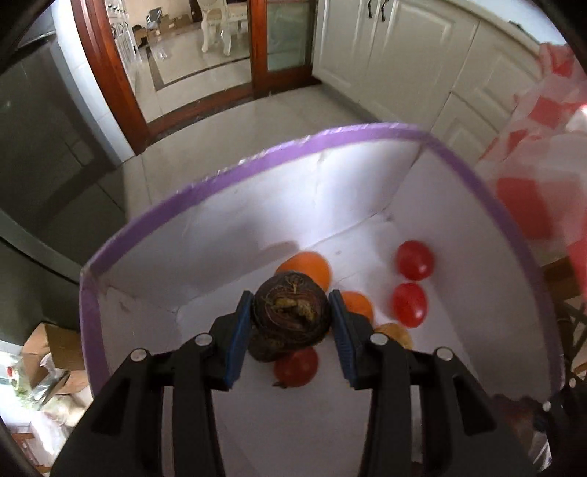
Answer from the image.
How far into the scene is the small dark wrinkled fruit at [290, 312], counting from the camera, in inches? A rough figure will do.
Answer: 4
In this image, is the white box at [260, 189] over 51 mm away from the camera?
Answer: yes
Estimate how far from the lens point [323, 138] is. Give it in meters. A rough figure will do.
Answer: 0.12
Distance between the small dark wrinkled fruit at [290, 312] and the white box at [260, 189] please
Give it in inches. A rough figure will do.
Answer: 3
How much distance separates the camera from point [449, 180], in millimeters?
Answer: 133
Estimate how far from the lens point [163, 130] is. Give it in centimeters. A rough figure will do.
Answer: 95
